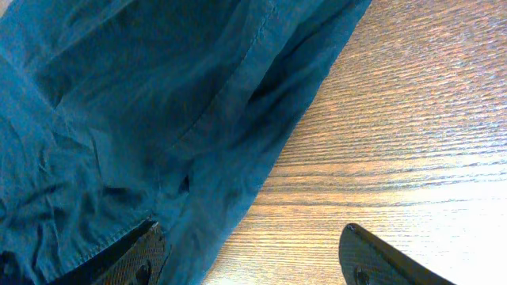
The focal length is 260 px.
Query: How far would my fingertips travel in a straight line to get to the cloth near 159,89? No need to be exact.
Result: 153 millimeters
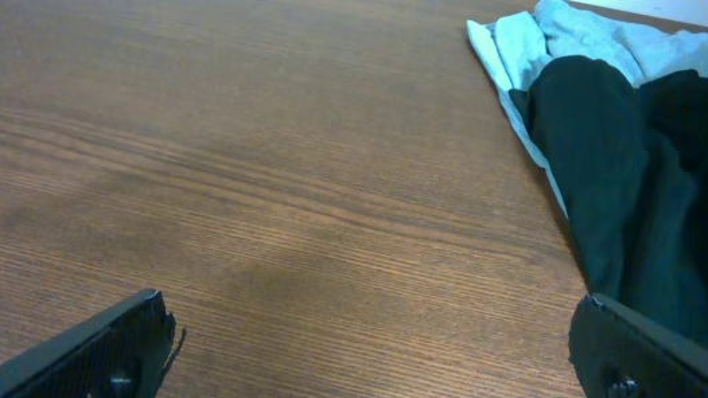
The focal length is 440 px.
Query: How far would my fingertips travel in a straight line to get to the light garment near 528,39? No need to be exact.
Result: 407 millimeters
